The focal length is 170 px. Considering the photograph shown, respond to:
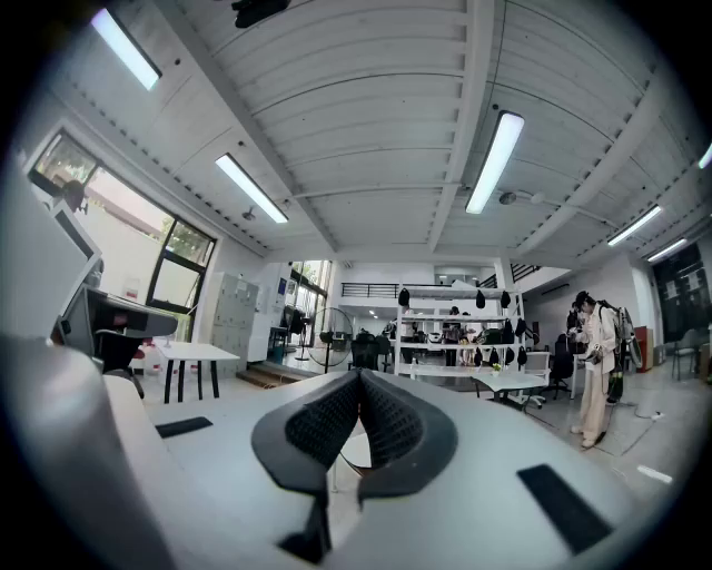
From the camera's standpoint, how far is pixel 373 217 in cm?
274.4

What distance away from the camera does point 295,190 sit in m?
2.096

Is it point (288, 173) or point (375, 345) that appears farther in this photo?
point (375, 345)

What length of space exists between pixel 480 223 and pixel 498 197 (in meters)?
0.643

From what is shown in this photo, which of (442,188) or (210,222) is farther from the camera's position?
(210,222)

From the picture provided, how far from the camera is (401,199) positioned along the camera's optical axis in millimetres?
2288

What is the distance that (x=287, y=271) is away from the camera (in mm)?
5156

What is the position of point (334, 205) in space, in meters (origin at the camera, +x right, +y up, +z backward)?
(-0.390, 1.236, -2.515)

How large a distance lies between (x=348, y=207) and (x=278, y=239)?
2.044m

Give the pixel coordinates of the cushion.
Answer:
(356,449)

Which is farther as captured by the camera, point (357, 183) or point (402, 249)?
point (402, 249)

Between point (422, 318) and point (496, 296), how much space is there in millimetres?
1483

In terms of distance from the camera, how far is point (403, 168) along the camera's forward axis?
1.772m

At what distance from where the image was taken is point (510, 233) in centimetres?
252.1

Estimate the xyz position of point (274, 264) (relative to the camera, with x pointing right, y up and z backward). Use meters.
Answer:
(-2.444, 0.549, -4.550)

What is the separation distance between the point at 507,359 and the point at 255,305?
16.107 ft

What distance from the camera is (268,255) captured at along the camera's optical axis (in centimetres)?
418.2

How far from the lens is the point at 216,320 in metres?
2.456
